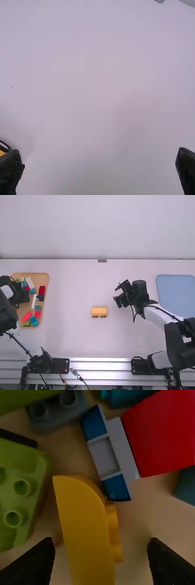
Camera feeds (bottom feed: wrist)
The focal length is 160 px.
Query: How far the fingers are from the glossy red block seen at x=171, y=430?
Result: 7.2 centimetres.
Query: Is 10 centimetres more than the distance from the fingertips to the lime-green studded block seen at x=3, y=487?
Result: Yes.
